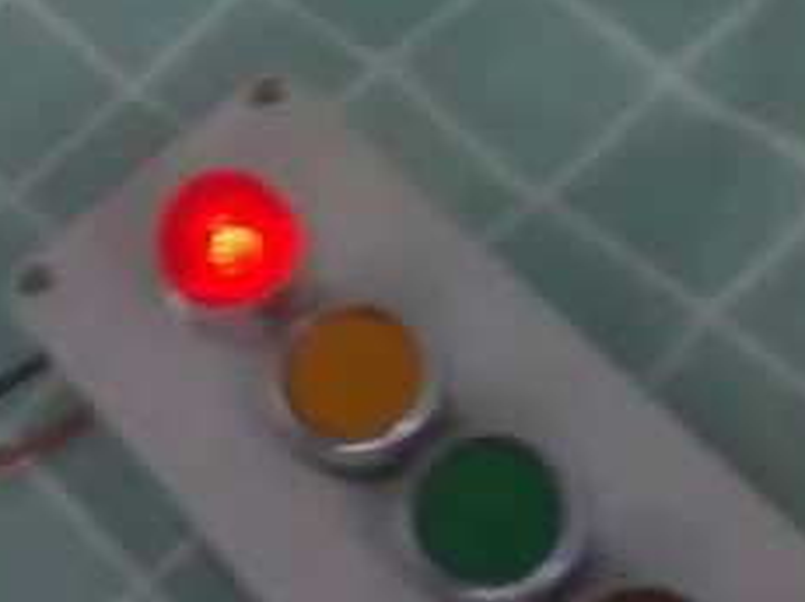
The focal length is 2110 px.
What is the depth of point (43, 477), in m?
0.46
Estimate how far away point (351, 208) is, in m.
0.40
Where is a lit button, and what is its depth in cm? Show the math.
Location: (229, 243)
Edge pixels: (176, 190), (278, 292)
Apparent size = sqrt((278 - 176)**2 + (292 - 190)**2) = 144 px
Actual size ~ 2.6 cm
Depth = focal length * actual size / apparent size = 2110 * 2.6 / 144 = 38.1 cm
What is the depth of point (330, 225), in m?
0.40
